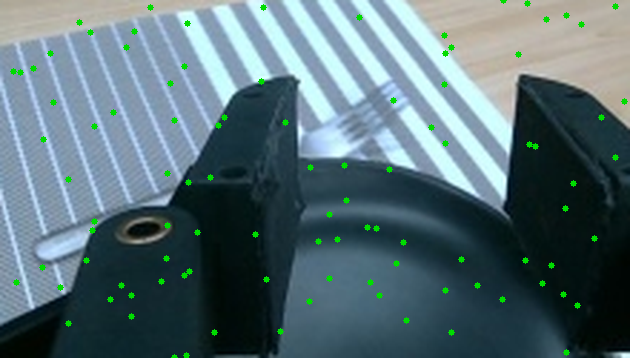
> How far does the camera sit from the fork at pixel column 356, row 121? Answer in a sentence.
The estimated depth of the fork at pixel column 356, row 121 from the camera is 33.1 centimetres.
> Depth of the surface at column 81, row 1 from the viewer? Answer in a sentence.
In camera coordinates, the surface at column 81, row 1 has a depth of 37.9 centimetres.
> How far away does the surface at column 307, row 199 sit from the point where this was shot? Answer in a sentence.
The distance between the lens and the surface at column 307, row 199 is 29.3 centimetres.
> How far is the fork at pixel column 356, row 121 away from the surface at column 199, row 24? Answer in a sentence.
The distance of the fork at pixel column 356, row 121 from the surface at column 199, row 24 is about 12.1 centimetres.
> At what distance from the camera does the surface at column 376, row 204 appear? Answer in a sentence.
The estimated depth of the surface at column 376, row 204 from the camera is 29.7 centimetres.
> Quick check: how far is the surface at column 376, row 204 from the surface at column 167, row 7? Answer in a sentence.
The Euclidean distance from the surface at column 376, row 204 to the surface at column 167, row 7 measures 18.9 centimetres.
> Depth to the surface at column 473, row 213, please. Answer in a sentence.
The range from the camera to the surface at column 473, row 213 is 29.2 centimetres.
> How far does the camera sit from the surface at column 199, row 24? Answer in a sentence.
The camera is separated from the surface at column 199, row 24 by 37.9 centimetres.
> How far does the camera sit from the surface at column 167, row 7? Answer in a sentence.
Measured from the camera, the surface at column 167, row 7 is 38.5 centimetres away.
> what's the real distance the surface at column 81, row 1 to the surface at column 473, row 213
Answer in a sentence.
The surface at column 473, row 213 lies at a distance from the surface at column 81, row 1 of about 26.2 centimetres.
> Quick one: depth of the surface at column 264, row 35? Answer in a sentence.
From where the picture was taken, the surface at column 264, row 35 is about 38.1 centimetres away.
